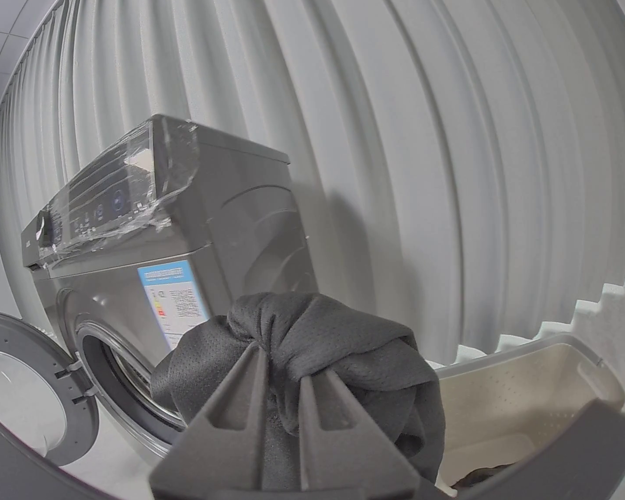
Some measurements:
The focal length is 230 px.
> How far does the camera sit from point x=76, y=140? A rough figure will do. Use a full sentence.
From where the picture was taken, point x=76, y=140 is about 0.68 metres away.
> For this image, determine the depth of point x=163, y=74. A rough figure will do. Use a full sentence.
Relative to the camera, point x=163, y=74 sits at a depth of 0.60 metres.
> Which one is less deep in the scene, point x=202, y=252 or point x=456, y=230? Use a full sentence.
In the comparison between point x=202, y=252 and point x=456, y=230, the closer to the camera is point x=202, y=252.
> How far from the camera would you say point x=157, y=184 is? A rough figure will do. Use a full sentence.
The z-distance from the camera to point x=157, y=184 is 0.15 metres.
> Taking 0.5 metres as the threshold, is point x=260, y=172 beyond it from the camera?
No
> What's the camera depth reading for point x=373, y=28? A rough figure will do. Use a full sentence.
The camera's distance to point x=373, y=28 comes out to 0.50 metres.
